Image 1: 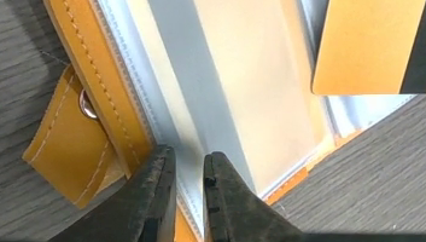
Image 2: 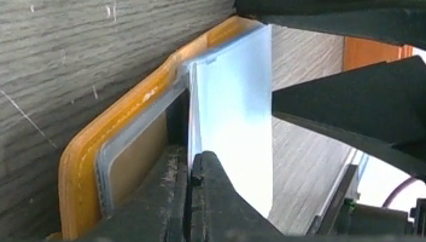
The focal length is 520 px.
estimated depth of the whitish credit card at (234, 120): 203mm
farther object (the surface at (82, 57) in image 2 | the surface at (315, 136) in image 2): the surface at (315, 136) in image 2
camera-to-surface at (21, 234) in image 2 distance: 117mm
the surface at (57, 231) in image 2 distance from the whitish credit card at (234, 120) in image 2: 92mm
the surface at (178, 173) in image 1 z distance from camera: 151mm
